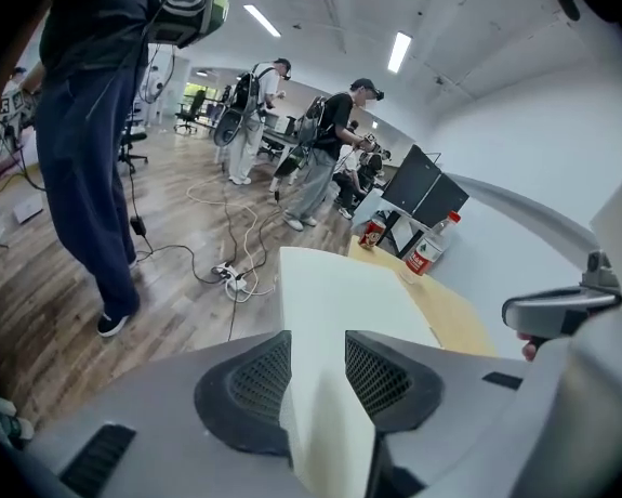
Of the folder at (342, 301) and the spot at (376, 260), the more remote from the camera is the spot at (376, 260).
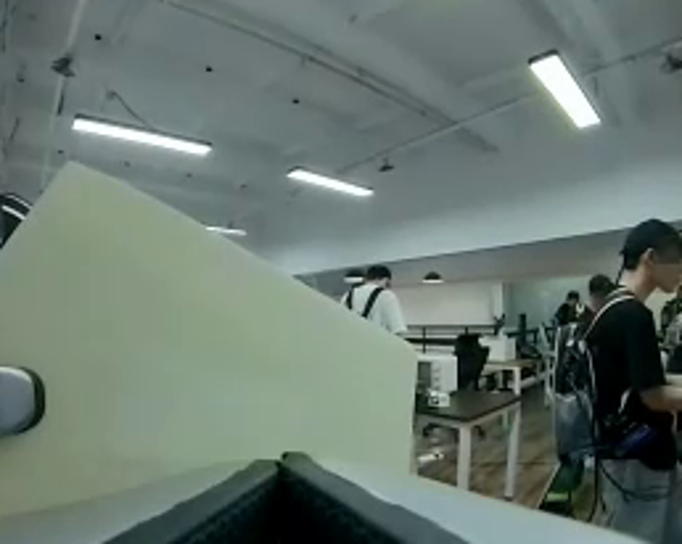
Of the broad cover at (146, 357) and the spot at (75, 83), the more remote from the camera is the spot at (75, 83).
